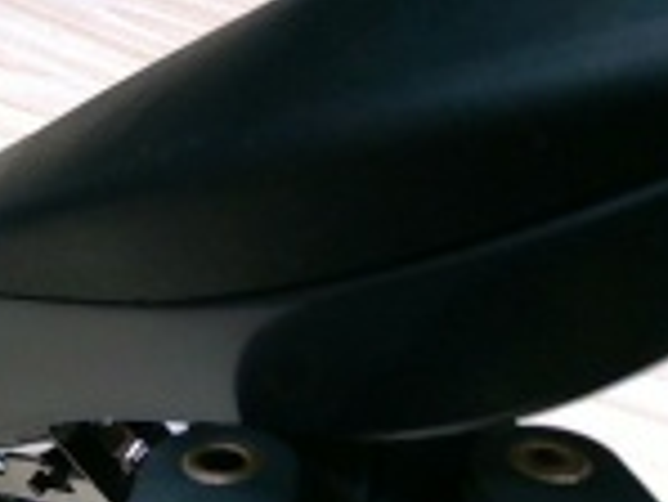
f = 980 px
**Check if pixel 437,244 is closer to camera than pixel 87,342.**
Yes

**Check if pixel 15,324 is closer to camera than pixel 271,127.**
No

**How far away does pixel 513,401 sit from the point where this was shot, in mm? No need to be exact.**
Approx. 68 mm

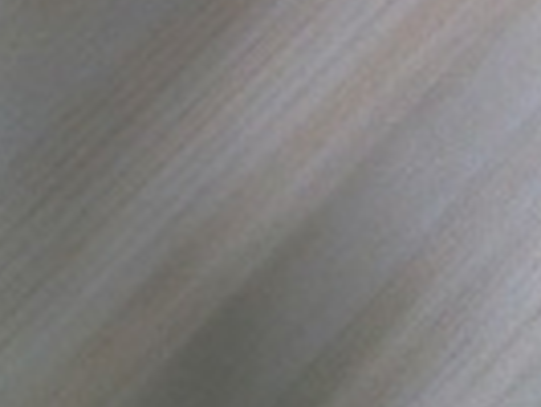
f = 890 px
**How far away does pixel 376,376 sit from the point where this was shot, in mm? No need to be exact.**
Approx. 150 mm

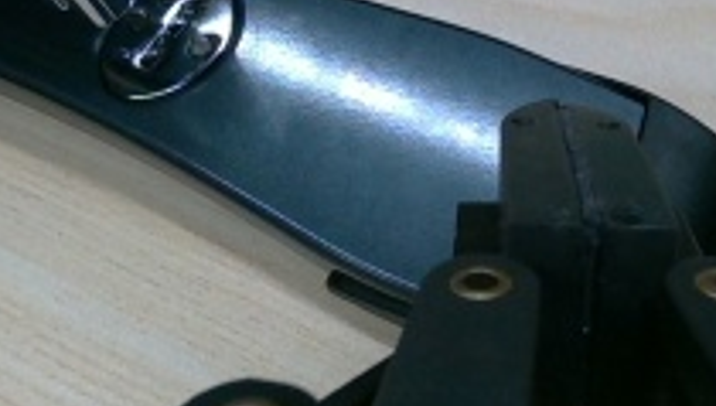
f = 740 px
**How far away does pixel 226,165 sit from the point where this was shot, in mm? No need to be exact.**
Approx. 130 mm

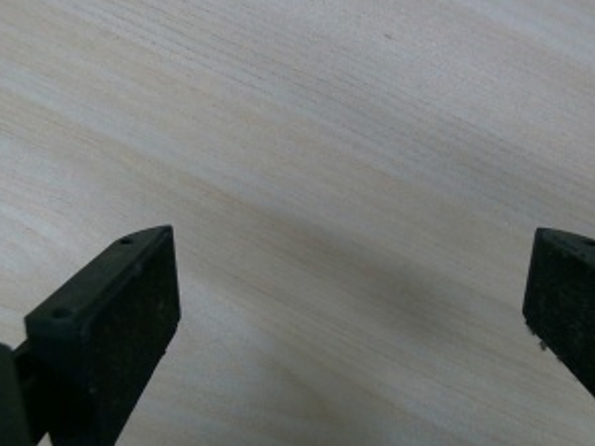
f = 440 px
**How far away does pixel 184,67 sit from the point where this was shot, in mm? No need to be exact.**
Approx. 133 mm

